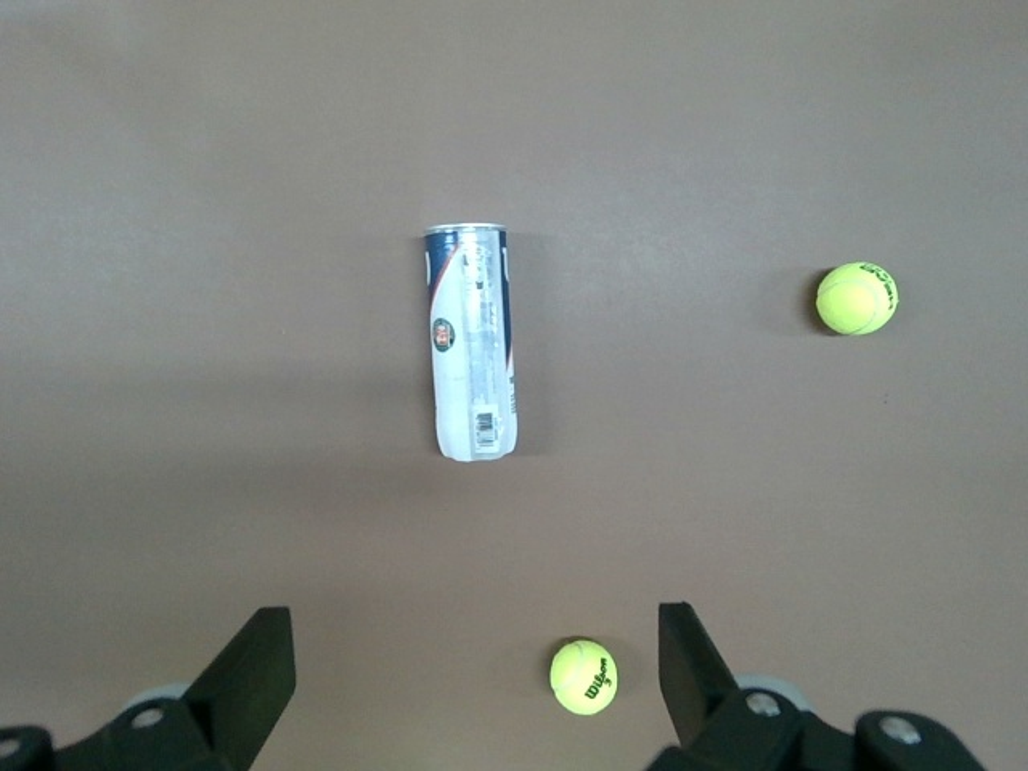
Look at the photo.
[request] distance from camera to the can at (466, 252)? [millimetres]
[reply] It's 536 millimetres away.
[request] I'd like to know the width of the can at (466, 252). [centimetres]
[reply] Something like 7.0 centimetres.
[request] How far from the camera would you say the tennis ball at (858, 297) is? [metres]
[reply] Maybe 0.547 metres.
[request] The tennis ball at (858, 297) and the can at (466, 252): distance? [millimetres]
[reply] I'd say 348 millimetres.
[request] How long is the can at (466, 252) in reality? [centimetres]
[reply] I'd say 20.9 centimetres.
